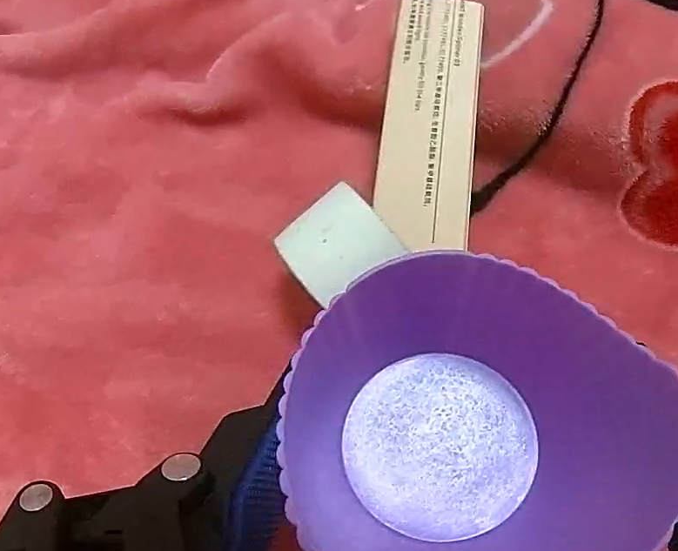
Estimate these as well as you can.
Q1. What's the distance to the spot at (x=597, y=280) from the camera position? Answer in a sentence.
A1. The spot at (x=597, y=280) appears at a camera distance of 15.3 cm.

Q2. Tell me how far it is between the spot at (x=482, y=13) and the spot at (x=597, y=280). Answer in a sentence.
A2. In the real scene, the spot at (x=482, y=13) and the spot at (x=597, y=280) are separated by 9.4 cm, point to point.

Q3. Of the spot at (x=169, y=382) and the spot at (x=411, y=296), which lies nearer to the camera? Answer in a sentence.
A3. Checking the spot at (x=169, y=382) against the spot at (x=411, y=296), the one with less depth is the spot at (x=411, y=296).

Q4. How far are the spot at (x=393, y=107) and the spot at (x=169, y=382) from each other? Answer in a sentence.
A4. In the real scene, the spot at (x=393, y=107) and the spot at (x=169, y=382) are separated by 10.0 cm, point to point.

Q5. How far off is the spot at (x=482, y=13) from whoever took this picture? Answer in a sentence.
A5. The spot at (x=482, y=13) appears at a camera distance of 15.2 cm.

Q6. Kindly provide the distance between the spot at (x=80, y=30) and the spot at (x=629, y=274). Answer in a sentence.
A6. The straight-line distance between the spot at (x=80, y=30) and the spot at (x=629, y=274) is 24.5 cm.

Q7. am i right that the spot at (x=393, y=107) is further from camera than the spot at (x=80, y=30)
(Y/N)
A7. N

